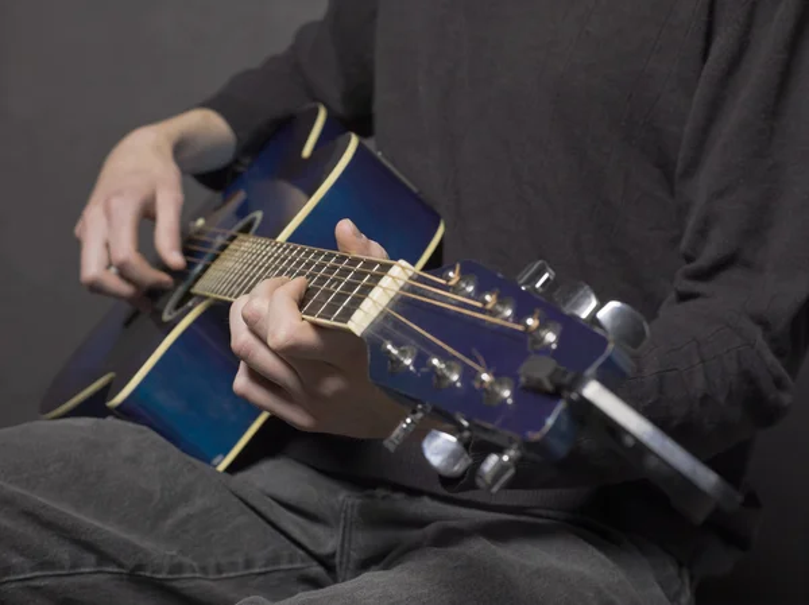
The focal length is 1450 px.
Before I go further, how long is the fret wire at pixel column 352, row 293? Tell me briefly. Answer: around 45 mm
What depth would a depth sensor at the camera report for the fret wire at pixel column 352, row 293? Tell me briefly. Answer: Approximately 1029 mm.
